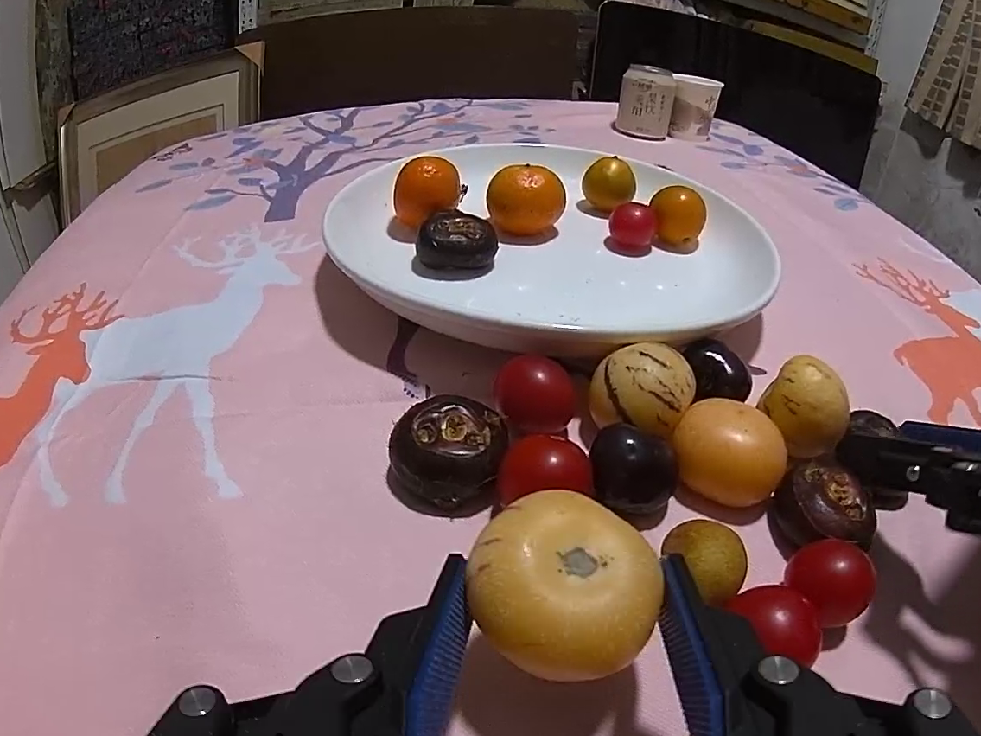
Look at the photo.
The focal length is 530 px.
Operator: Cropping slivers off the image's upper edge, which object is lost sooner, the yellow fruit at (563, 585) or the cherry tomato at (535, 393)?
[A] the cherry tomato
[B] the yellow fruit
Robot: A
Operator: Would the yellow fruit at (563, 585) need a longer hook than the dark fruit at (449, 444) to pull it in to the camera?
[A] yes
[B] no
Robot: B
